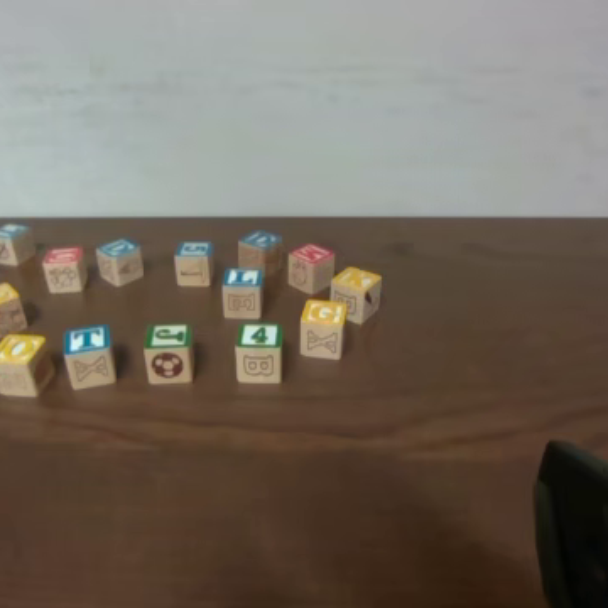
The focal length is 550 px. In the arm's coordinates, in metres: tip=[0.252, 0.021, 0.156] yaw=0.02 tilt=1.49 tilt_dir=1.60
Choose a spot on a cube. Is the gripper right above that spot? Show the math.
Cube: pixel (260, 335)
Where the gripper would land: below the picture
Gap right in the picture ≈ 0.003 m
Gap up in the picture ≈ 0.248 m
Picture right, in the arm's axes = (cos(yaw), sin(yaw)) = (cos(0.02), sin(0.02)) = (1.000, 0.020)
Picture up, in the arm's axes = (-sin(yaw), cos(yaw)) = (-0.020, 1.000)
Move = gap right × picture right + gap up × picture up = 0.003 × (1.000, 0.020) + 0.248 × (-0.020, 1.000) = (-0.002, 0.248) m
Goal = tip + move = (0.252, 0.021) + (-0.002, 0.248) = (0.250, 0.269) m
Distance to move = √((-0.002)² + 0.248²) = 0.248 m
Lined up (within 0.02 m)? 0.248 ≥ 0.02, so no
